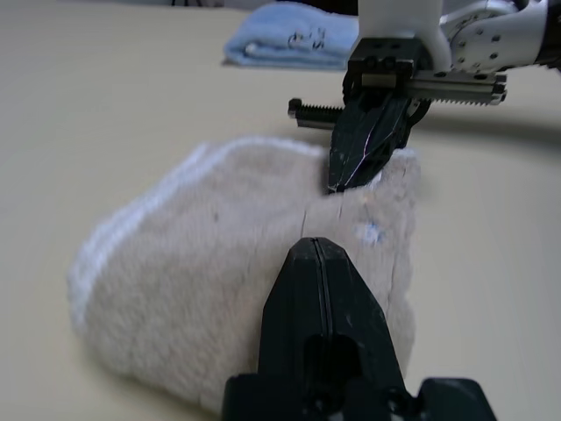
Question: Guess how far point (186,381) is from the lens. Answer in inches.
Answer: Estimated at 5.5 in.

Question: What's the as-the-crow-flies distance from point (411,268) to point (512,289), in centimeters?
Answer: ~5.0 cm

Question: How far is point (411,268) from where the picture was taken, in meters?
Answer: The camera is 0.186 m from point (411,268).

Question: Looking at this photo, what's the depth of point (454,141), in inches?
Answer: 11.5 in, roughly.

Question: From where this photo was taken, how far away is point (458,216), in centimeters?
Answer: Depth: 21.8 cm.

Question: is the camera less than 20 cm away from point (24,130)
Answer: no

